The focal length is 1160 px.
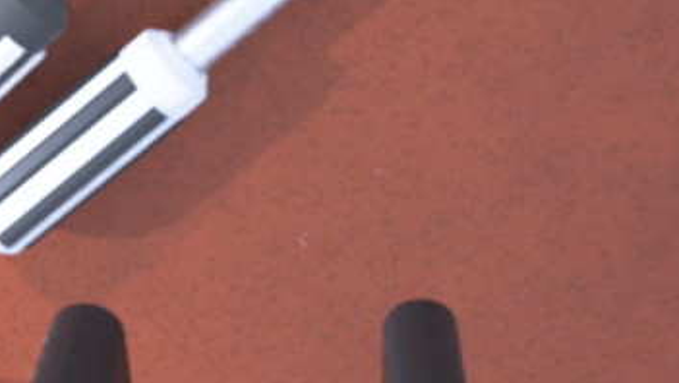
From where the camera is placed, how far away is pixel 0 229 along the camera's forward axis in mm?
242

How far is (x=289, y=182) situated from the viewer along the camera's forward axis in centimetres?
26.8

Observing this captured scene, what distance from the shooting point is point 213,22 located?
234mm

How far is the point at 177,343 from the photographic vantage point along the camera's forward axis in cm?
28.3

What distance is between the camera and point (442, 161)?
271mm

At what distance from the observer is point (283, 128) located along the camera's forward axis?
26.1 cm

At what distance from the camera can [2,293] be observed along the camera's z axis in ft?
0.89
